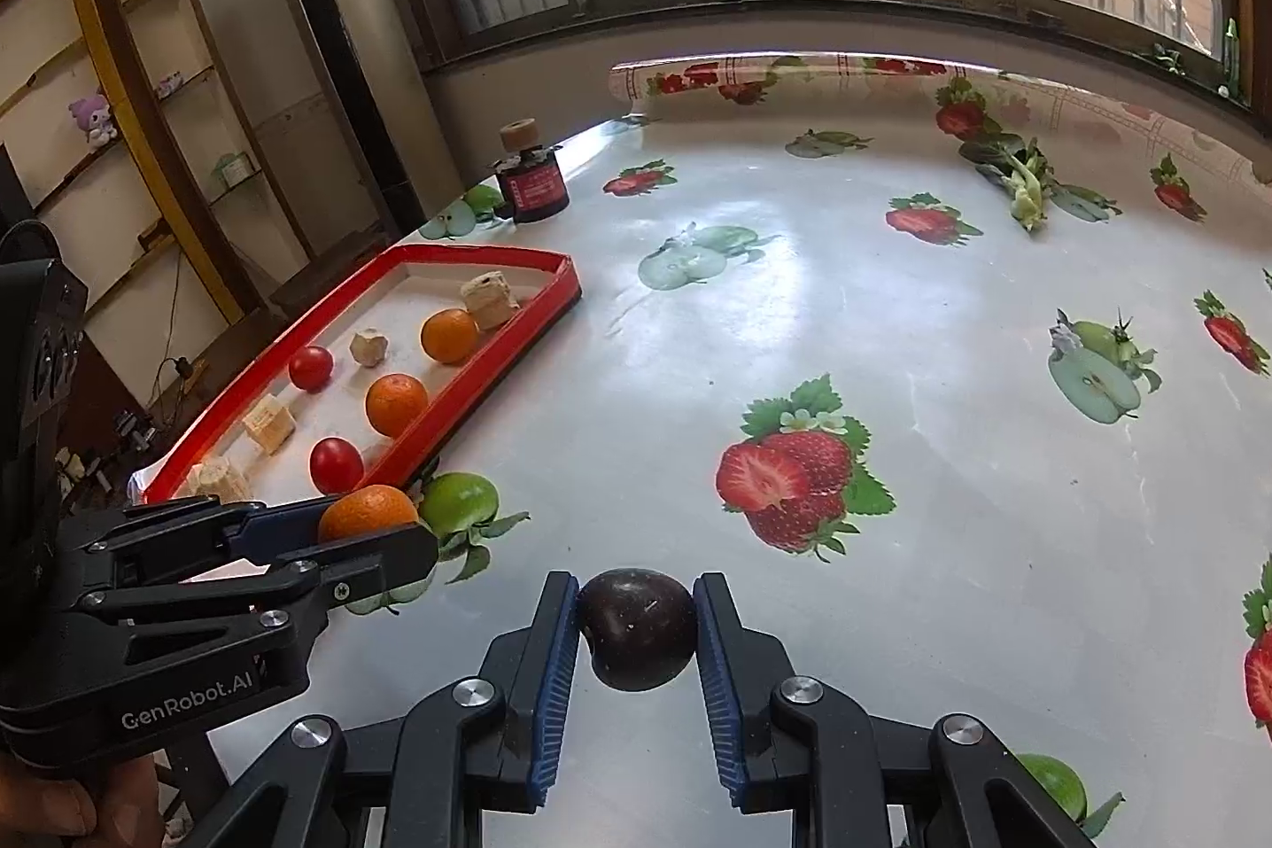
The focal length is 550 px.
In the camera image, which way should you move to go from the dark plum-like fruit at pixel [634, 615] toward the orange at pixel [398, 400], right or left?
Left
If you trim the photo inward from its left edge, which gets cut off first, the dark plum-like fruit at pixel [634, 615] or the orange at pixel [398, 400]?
The orange
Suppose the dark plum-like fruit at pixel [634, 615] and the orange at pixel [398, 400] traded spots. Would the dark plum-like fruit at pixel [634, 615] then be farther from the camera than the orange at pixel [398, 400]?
Yes
